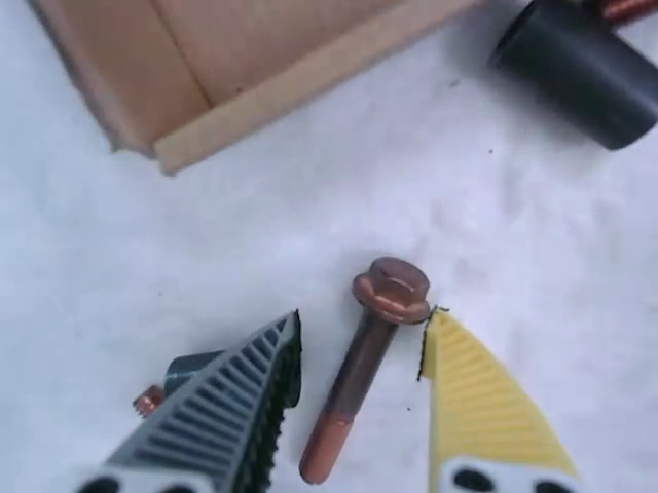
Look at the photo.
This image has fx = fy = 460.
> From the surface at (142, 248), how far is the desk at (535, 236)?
121 millimeters.
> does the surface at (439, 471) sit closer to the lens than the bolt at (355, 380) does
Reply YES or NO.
YES.
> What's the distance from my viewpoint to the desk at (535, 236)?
140 millimeters.
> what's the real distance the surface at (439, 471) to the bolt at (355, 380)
71 millimeters.
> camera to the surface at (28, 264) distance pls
150 millimeters.
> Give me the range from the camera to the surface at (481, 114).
125 millimeters.
